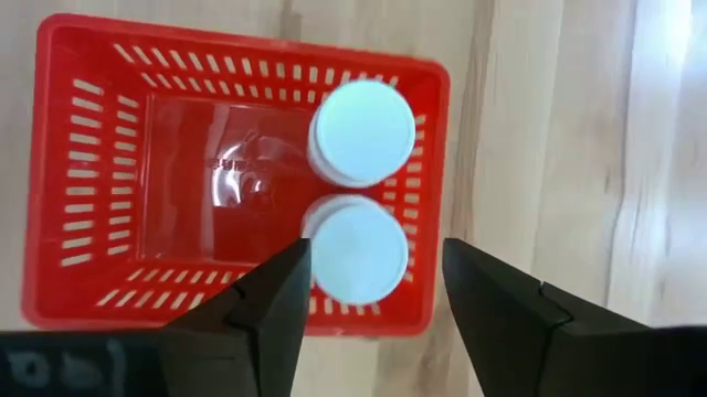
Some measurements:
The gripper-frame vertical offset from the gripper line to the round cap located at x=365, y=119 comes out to 0.036 m up.
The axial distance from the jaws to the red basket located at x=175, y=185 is 0.077 m.
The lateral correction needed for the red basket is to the left.
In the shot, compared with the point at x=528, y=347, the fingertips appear higher.
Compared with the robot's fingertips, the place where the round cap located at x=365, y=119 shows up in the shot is higher.
